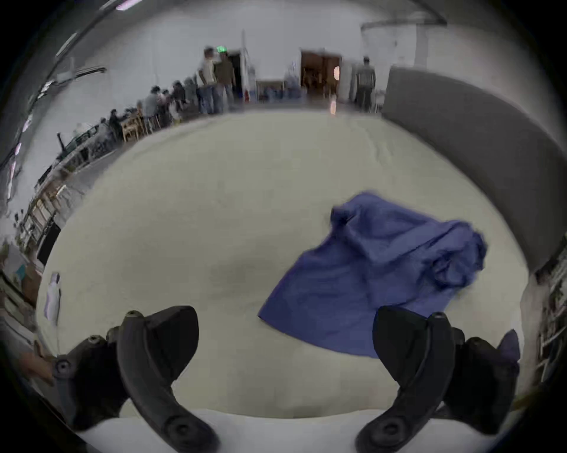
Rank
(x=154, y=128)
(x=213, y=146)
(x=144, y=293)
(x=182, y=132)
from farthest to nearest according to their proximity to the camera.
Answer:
(x=154, y=128) → (x=182, y=132) → (x=213, y=146) → (x=144, y=293)

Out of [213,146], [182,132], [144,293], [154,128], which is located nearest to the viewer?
[144,293]

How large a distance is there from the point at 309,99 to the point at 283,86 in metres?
1.539

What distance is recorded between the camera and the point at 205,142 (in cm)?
48.5

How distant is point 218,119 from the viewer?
0.672 m

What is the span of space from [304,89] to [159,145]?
19.500 ft

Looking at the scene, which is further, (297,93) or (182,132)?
(297,93)

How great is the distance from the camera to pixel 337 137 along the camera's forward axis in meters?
0.486

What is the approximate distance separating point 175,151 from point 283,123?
16.36 inches

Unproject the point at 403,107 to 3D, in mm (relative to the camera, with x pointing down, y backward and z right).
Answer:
(-818, -759, 821)

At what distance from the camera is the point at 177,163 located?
404mm

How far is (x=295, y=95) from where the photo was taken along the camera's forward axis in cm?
420.4

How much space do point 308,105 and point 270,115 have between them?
3.298 m

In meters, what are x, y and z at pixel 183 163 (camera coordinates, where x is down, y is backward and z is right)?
(-0.179, -0.399, -0.282)

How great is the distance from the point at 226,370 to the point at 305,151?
469mm

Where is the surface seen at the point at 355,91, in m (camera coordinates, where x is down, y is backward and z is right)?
(-4.711, -4.213, 2.498)

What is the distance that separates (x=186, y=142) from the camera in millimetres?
504

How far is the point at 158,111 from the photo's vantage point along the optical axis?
2853 millimetres

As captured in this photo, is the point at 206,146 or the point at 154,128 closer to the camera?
the point at 206,146

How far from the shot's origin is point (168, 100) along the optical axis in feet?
9.090

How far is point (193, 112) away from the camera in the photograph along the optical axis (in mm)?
3230

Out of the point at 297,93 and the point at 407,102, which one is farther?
the point at 297,93

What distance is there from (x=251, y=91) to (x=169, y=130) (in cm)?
587.0
